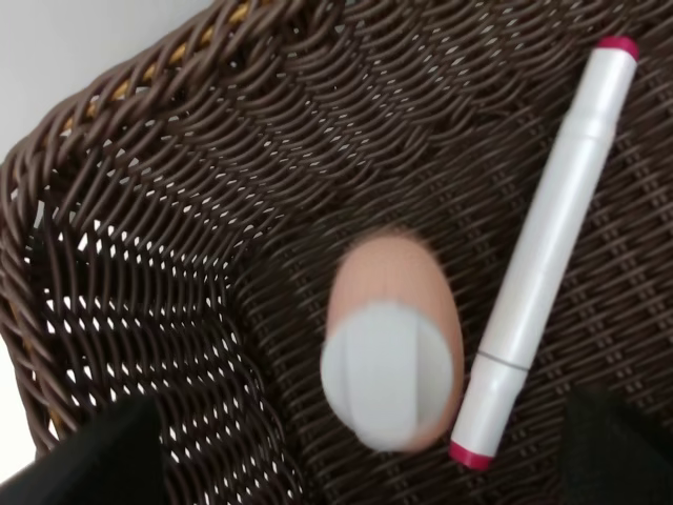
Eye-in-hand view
[request] width of the white marker? Roughly is fine.
[reply] roughly 18 mm
[request] What does the white marker measure lengthwise? Roughly is fine.
[reply] roughly 154 mm
[request] Camera distance of the white marker? Roughly is fine.
[reply] roughly 217 mm
